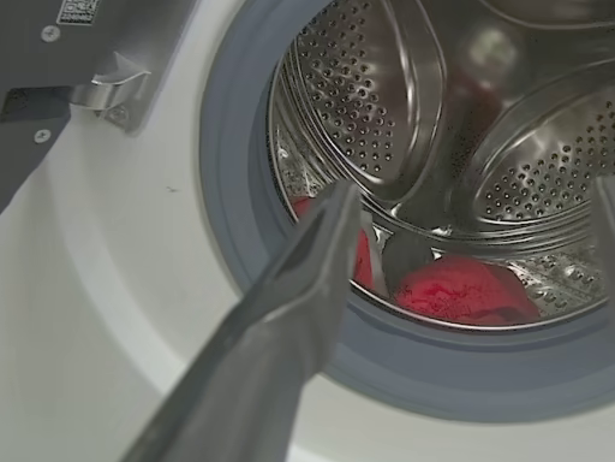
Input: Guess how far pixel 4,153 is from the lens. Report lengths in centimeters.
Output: 31.1
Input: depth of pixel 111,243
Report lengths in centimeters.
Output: 42.2
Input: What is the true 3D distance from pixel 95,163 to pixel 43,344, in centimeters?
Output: 13.4
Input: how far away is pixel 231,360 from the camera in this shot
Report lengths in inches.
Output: 3.2
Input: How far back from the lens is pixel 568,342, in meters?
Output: 0.422
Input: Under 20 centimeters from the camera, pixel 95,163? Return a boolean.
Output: False
